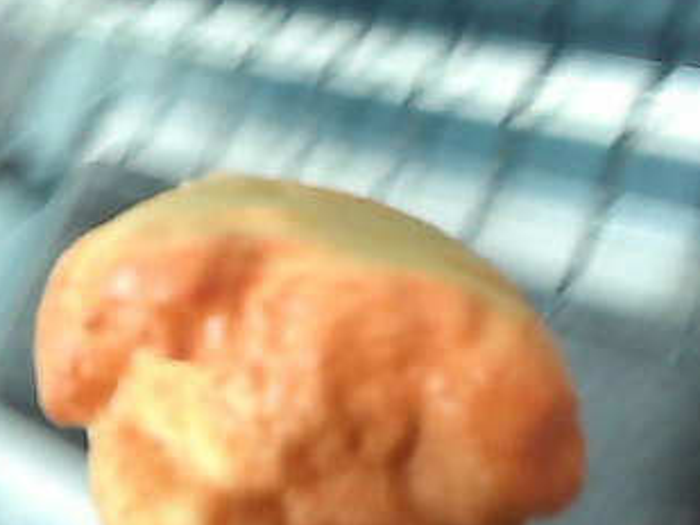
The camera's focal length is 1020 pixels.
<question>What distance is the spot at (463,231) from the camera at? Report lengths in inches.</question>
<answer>That's 10.9 in.</answer>
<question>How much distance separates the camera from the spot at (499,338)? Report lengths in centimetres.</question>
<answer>8.8 cm, roughly.</answer>
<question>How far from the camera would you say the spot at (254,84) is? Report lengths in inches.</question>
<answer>Estimated at 12.9 in.</answer>
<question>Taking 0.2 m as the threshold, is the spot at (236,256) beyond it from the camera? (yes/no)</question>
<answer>no</answer>
